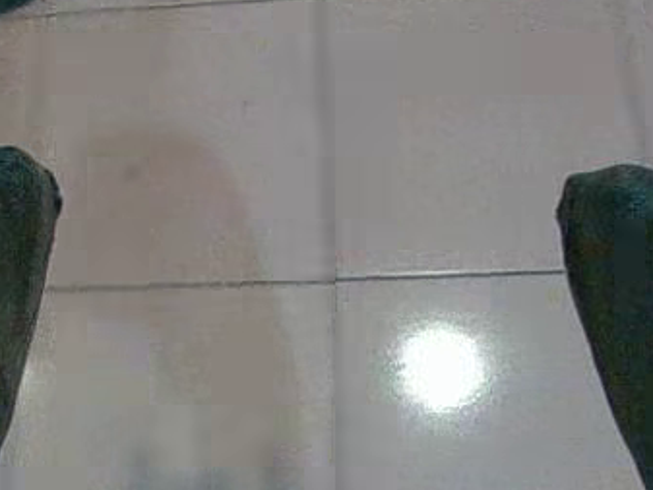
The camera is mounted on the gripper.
**Question:** camera distance: the spot at (223, 235) less than the spot at (640, 297)? Yes or no?
**Answer:** No.

**Question:** Check: the spot at (57, 117) nearer than 20in to camera? Yes or no?
**Answer:** No.

**Question:** Check whether the distance from the camera to the spot at (417, 461) exceeds 40in. Yes or no?
**Answer:** No.

